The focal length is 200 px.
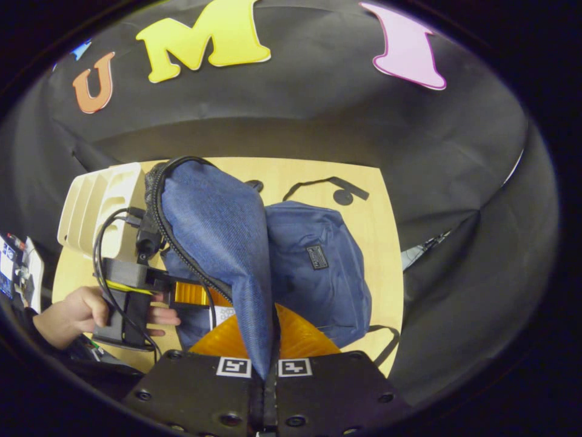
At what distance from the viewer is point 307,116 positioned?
1.454 ft

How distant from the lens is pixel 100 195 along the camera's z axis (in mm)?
368

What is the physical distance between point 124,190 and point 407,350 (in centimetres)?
126.9

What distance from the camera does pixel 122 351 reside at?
251 millimetres

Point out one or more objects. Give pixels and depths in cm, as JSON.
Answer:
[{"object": "cream bookshelf rack", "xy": [97, 206], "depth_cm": 35.8}, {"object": "black strap", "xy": [351, 188], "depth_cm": 55.4}, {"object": "table", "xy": [382, 243], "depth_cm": 46.7}]

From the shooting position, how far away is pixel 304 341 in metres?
0.086

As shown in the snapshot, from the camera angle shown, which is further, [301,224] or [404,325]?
[404,325]

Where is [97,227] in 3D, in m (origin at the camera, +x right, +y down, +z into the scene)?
(-0.420, 0.007, 0.282)

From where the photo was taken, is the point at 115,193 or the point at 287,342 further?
the point at 115,193

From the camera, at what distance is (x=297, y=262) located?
1.215 ft

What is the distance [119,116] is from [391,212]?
3.010ft

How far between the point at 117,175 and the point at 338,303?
0.595 metres

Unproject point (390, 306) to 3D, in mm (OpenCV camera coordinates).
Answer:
(237, 217, 377)

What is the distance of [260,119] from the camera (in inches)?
18.15

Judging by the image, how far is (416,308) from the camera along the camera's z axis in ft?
2.534

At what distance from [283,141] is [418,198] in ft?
1.695

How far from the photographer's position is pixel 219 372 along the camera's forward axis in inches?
2.04
